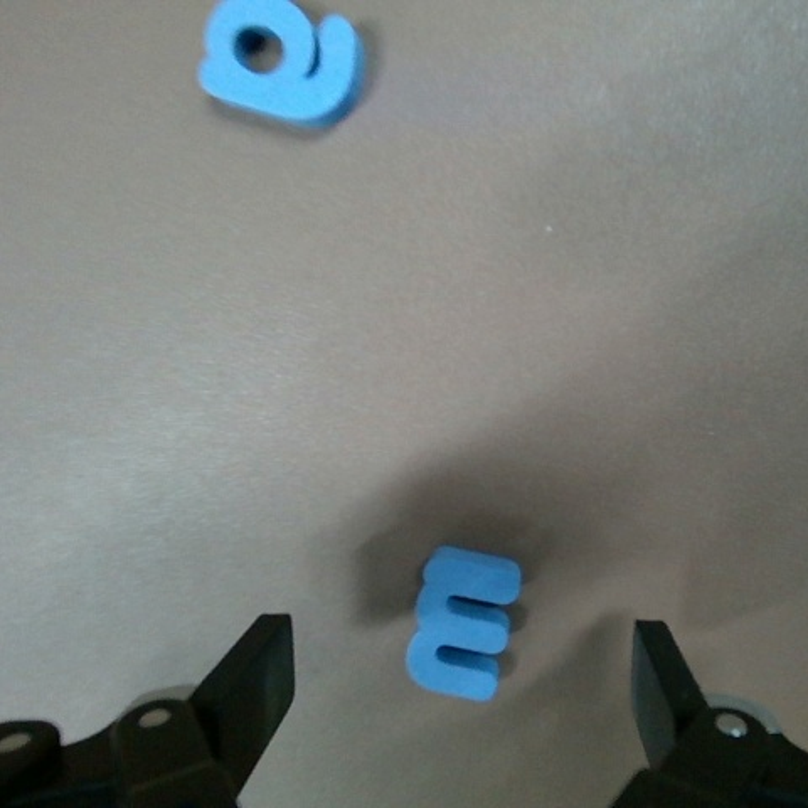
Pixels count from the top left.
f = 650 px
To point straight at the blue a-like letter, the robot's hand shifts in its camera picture up.
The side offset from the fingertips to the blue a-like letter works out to 1.6 inches to the left.
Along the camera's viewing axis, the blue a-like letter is 5.8 inches out.
